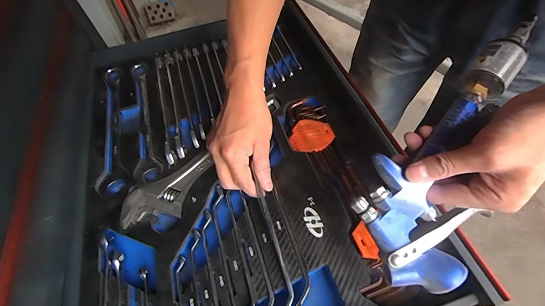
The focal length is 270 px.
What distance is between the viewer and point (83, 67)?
1.567 ft

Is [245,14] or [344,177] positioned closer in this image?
[245,14]

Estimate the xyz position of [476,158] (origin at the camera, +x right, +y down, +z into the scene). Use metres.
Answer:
(0.152, 0.004, 0.202)

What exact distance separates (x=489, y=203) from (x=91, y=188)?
0.46 m

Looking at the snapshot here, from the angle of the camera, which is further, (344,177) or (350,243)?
(344,177)

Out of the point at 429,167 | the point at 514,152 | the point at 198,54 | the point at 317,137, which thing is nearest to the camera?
the point at 514,152

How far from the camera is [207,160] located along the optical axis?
16.05 inches

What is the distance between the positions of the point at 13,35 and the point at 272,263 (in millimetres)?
415

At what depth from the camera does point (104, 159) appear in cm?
41.3

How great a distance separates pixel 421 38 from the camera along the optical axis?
43.3cm

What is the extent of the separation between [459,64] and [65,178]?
58.2 centimetres

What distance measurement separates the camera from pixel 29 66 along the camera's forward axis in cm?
33.6

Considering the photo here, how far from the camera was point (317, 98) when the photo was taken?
453 millimetres

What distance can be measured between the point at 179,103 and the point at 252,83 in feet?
0.68

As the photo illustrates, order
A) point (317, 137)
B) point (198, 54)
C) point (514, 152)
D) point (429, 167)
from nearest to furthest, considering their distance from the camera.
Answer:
point (514, 152) < point (429, 167) < point (317, 137) < point (198, 54)

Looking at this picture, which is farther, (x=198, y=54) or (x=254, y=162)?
(x=198, y=54)

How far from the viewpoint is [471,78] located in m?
0.26

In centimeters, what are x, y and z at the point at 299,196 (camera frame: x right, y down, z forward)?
(3.6, 5.8, 35.8)

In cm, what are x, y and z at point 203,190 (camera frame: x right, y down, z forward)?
(-9.6, 5.1, 37.4)

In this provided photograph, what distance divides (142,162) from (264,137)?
20.9 cm

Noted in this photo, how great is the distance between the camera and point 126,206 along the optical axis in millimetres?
368

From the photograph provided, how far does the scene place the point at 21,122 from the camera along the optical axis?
0.29 metres

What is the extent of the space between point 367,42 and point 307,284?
1.478ft
